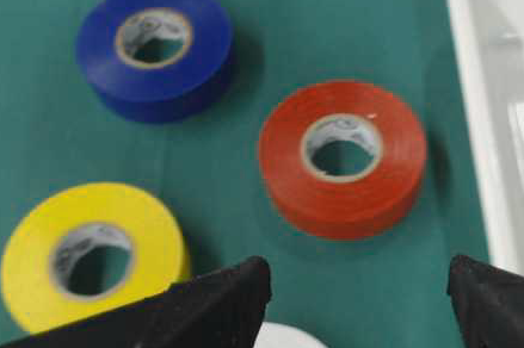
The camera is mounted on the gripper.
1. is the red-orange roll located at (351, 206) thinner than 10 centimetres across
yes
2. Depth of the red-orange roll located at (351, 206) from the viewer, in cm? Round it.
33
